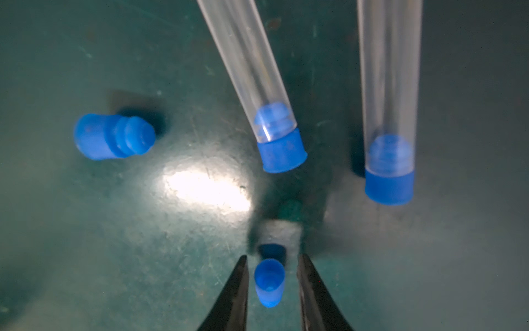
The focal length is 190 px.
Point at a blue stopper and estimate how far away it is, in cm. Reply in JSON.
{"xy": [269, 275], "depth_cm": 9.0}
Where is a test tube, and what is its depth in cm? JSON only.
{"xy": [232, 17], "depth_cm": 6.0}
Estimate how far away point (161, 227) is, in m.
0.10
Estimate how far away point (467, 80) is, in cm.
6.1
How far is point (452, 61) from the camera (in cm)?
5.9
